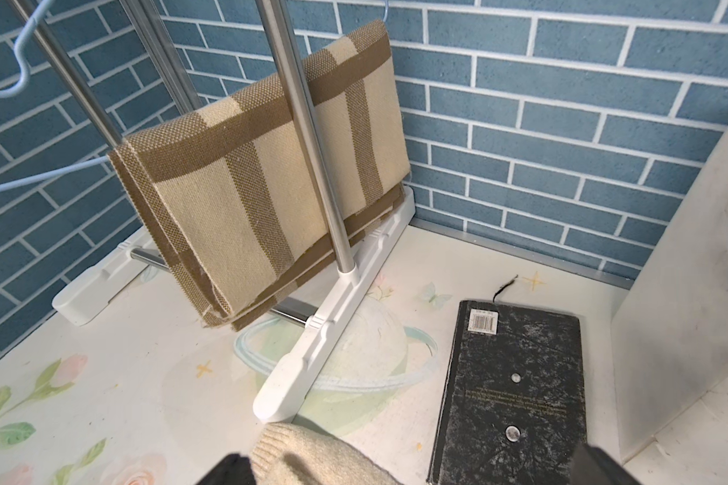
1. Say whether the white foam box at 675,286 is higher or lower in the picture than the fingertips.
Higher.
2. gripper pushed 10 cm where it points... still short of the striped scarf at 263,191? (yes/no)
Yes.
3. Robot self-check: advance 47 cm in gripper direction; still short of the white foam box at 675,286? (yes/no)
No.
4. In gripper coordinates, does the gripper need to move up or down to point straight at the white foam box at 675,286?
down
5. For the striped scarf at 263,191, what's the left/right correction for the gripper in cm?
left 13.6
